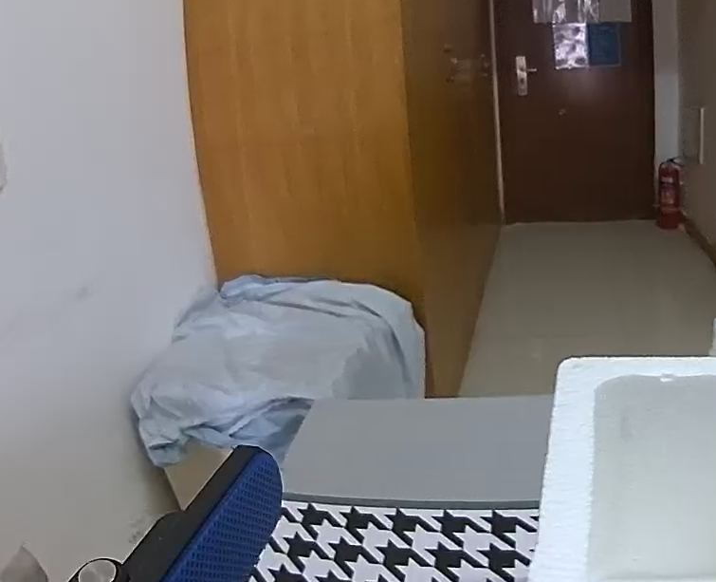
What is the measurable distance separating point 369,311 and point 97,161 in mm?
714

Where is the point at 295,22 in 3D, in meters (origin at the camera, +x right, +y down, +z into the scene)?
(-0.183, -0.639, 1.317)

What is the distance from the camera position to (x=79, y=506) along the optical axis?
1038 millimetres

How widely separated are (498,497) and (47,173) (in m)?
1.007

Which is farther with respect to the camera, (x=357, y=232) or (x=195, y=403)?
(x=357, y=232)

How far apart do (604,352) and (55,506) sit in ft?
6.126

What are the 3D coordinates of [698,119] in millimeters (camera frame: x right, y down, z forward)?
(1874, -991, 2784)

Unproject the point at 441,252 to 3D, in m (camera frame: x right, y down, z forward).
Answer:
(0.247, -0.115, 1.724)

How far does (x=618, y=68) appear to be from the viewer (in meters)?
3.267

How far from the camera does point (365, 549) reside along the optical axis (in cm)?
38.6

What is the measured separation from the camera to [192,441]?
114.3cm

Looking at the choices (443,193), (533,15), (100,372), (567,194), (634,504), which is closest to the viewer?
(634,504)

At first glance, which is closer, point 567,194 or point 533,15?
point 533,15

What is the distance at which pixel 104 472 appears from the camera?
113.0 centimetres

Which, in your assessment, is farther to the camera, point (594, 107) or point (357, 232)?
point (594, 107)

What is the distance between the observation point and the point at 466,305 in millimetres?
2160

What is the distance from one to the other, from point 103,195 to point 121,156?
0.351 ft

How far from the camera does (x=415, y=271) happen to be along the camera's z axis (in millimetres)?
1461

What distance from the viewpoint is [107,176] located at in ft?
3.890

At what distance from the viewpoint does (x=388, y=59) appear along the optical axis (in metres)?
1.287

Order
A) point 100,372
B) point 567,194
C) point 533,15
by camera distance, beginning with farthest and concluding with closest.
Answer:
point 567,194 → point 533,15 → point 100,372

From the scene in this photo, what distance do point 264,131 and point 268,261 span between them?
34.4 centimetres

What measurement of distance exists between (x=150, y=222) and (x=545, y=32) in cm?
298.3
